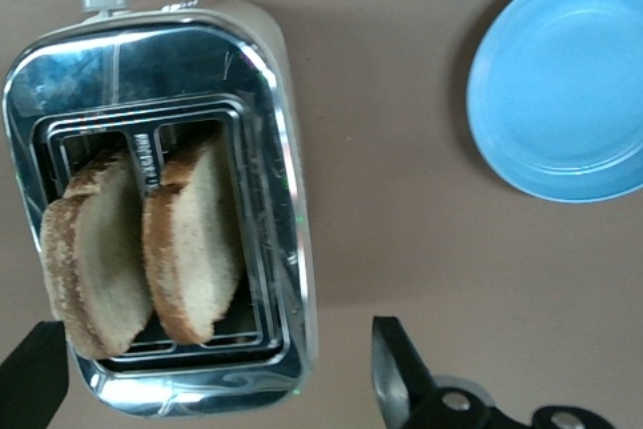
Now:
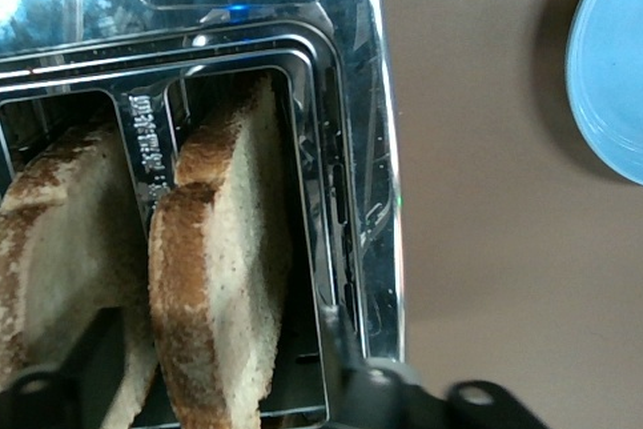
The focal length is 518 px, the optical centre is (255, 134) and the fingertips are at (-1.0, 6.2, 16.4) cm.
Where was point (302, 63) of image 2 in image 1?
[233, 116]
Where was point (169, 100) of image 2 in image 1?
[161, 136]
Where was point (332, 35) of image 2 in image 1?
[248, 101]
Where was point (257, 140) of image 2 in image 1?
[220, 160]
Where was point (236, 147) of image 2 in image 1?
[198, 163]
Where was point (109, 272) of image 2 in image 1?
[125, 238]
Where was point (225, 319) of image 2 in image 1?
[187, 262]
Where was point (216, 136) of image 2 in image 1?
[187, 157]
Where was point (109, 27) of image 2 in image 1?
[125, 97]
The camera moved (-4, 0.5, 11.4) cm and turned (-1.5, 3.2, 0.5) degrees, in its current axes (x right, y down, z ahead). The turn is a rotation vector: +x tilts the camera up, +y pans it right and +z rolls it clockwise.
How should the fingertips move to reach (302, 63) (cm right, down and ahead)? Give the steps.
In image 1: (233, 116)
Lens distortion: small
Without the rotation = (233, 116) rotated by (1.5, -3.2, -0.5) degrees = (204, 103)
Shift in x = 204 - 302 = -98 px
Pixels from centre = 204 - 255 = -51 px
Depth = (focal length * move right - pixels from centre * move ahead) / shift = (518 * (-4) - (-51) * 11.4) / (-98) = (-2072 - (-581.4)) / (-98) = -1490.6 / (-98) = 15.2 cm
Right of the camera = (x - centre x) * depth / focal length = (302 - 255) * 15.2 / 518 = 1.4 cm
Down from the camera = (y - centre y) * depth / focal length = (63 - 134) * 15.2 / 518 = -2.1 cm
From the fingertips = (right, down, depth) - fingertips = (1.4, -2.1, 15.2) - (-1.0, 6.2, 16.4) = (2.4, -8.3, -1.2) cm
Is that point where the fingertips would close? no
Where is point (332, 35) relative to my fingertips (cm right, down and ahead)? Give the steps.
In image 1: (248, 101)
Lens distortion: small
Without the rotation = (248, 101) rotated by (1.5, -3.2, -0.5) degrees = (219, 87)
Shift in x = 219 - 332 = -113 px
Pixels from centre = 219 - 255 = -36 px
Depth = (focal length * move right - pixels from centre * move ahead) / shift = (518 * (-4) - (-36) * 11.4) / (-113) = (-2072 - (-410.4)) / (-113) = -1661.6 / (-113) = 14.7 cm
Right of the camera = (x - centre x) * depth / focal length = (332 - 255) * 14.7 / 518 = 2.2 cm
Down from the camera = (y - centre y) * depth / focal length = (35 - 134) * 14.7 / 518 = -2.8 cm
From the fingertips = (right, down, depth) - fingertips = (2.2, -2.8, 14.7) - (-1.0, 6.2, 16.4) = (3.2, -9.0, -1.7) cm
Is that point where the fingertips would close? no
